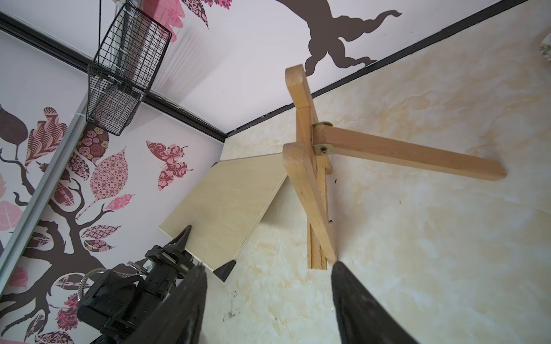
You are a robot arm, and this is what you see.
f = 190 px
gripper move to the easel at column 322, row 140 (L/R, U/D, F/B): Right 4.4cm, then up 3.3cm, then forward 9.3cm.
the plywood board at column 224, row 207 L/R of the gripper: Left.
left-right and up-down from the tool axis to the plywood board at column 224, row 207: Left 11.2cm, then down 21.1cm.
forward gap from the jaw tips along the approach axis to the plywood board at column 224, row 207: 32.1cm.
